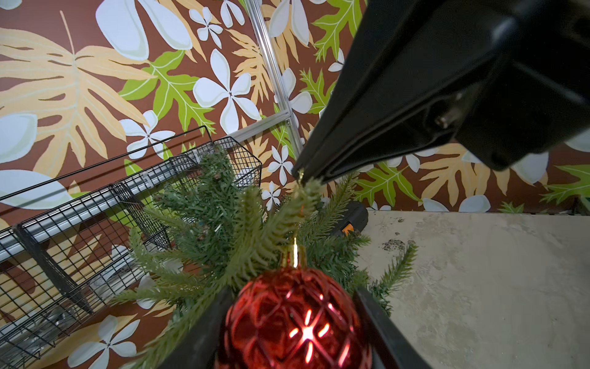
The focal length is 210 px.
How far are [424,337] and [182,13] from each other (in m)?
0.834

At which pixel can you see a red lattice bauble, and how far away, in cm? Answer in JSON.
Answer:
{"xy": [296, 320], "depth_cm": 6.2}

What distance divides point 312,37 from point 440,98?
0.701m

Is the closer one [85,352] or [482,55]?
[482,55]

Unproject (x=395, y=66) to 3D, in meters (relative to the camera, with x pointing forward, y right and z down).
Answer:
(0.071, 0.035, -0.037)

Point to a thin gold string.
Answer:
(300,179)

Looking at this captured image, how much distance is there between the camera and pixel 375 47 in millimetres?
75

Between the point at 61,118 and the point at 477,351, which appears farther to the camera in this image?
the point at 61,118

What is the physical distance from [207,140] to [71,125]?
25.0 centimetres

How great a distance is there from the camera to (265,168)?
0.722m

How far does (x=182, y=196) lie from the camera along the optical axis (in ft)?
0.522

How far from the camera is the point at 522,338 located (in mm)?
316

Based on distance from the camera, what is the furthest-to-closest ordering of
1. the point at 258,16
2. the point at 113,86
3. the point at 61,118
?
1. the point at 258,16
2. the point at 113,86
3. the point at 61,118

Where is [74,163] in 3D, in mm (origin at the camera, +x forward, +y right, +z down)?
(354, -375, -30)

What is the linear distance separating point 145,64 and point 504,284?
0.830 metres

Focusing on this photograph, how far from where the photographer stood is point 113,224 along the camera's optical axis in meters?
0.391

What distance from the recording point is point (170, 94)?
48.2cm

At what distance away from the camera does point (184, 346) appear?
5.7cm

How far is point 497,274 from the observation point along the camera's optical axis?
40.8 centimetres
